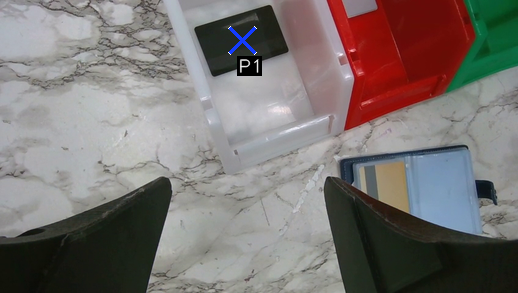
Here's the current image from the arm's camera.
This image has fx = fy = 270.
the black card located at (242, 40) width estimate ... 5.3 centimetres.
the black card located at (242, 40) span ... 8.4 centimetres.
